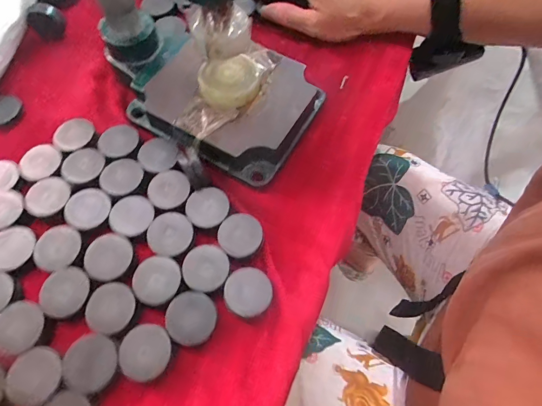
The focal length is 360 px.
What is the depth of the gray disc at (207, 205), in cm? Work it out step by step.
Edge pixels: (185, 207), (229, 207)
True size ≈ 3.3 cm
Size in pixels = 229 − 185 = 44 px
Depth = focal length × true size / size in pixels = 360 × 3.3 / 44 = 27.0 cm
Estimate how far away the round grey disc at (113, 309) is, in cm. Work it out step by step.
Edge pixels: (110, 282), (110, 335)
True size ≈ 3.5 cm
Size in pixels = 335 − 282 = 53 px
Depth = focal length × true size / size in pixels = 360 × 3.5 / 53 = 23.8 cm
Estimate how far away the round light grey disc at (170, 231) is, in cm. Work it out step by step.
Edge pixels: (146, 234), (193, 234)
True size ≈ 3.4 cm
Size in pixels = 193 − 146 = 47 px
Depth = focal length × true size / size in pixels = 360 × 3.4 / 47 = 26.0 cm
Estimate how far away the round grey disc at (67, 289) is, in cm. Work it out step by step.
Edge pixels: (65, 268), (65, 318)
True size ≈ 3.4 cm
Size in pixels = 318 − 268 = 50 px
Depth = focal length × true size / size in pixels = 360 × 3.4 / 50 = 24.5 cm
